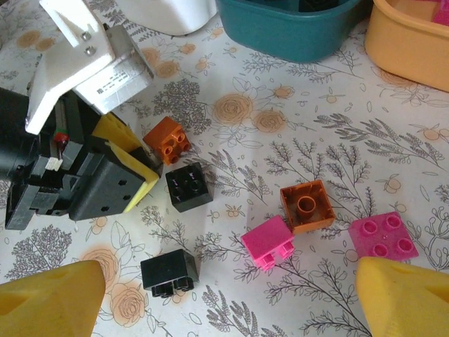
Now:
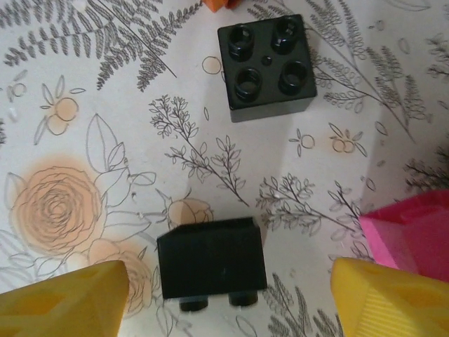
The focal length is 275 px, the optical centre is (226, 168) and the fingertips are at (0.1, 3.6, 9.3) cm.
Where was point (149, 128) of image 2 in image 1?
[140, 222]
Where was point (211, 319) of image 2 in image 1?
[176, 317]
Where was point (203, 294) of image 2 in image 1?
[160, 282]
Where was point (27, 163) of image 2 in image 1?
[81, 251]
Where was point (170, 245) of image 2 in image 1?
[145, 263]
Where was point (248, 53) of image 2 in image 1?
[177, 181]
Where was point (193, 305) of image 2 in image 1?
[157, 291]
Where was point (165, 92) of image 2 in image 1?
[147, 204]
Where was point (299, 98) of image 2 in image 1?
[201, 194]
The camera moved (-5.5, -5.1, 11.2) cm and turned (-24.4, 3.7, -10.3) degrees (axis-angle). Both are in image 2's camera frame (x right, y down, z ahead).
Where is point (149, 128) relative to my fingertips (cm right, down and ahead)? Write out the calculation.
In image 1: (140, 222)
Lens distortion: small
With the camera's turn undone = (140, 222) rotated by (24.4, -3.7, 10.3) degrees = (120, 85)
Parallax in y = 85 - 128 = -43 px
Pixels from centre = 85 - 168 = -83 px
Depth = (focal length · move down - pixels from centre · move ahead) / parallax = (275 · (-5.1) - (-83) · 11.2) / (-43) = (-1402.5 - (-929.6)) / (-43) = -472.9 / (-43) = 11.0 cm
Right of the camera = (x - centre x) · depth / focal length = (149 - 226) · 11.0 / 275 = -3.1 cm
Down from the camera = (y - centre y) · depth / focal length = (128 - 168) · 11.0 / 275 = -1.6 cm
Offset = (right, down, depth) - fingertips = (-3.1, -1.6, 11.0) - (0.1, 3.6, 9.3) = (-3.2, -5.2, 1.7) cm
Is that point where the fingertips would close? no
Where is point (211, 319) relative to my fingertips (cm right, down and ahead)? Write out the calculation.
In image 1: (176, 317)
Lens distortion: small
With the camera's turn undone = (176, 317) rotated by (24.4, -3.7, 10.3) degrees = (151, 178)
Parallax in y = 178 - 319 = -141 px
Pixels from centre = 178 - 168 = 10 px
Depth = (focal length · move down - pixels from centre · move ahead) / parallax = (275 · (-5.1) - 10 · 11.2) / (-141) = (-1402.5 - 112) / (-141) = -1514.5 / (-141) = 10.7 cm
Right of the camera = (x - centre x) · depth / focal length = (211 - 226) · 10.7 / 275 = -0.6 cm
Down from the camera = (y - centre y) · depth / focal length = (319 - 168) · 10.7 / 275 = 5.9 cm
Offset = (right, down, depth) - fingertips = (-0.6, 5.9, 10.7) - (0.1, 3.6, 9.3) = (-0.7, 2.3, 1.4) cm
Is that point where the fingertips would close? no
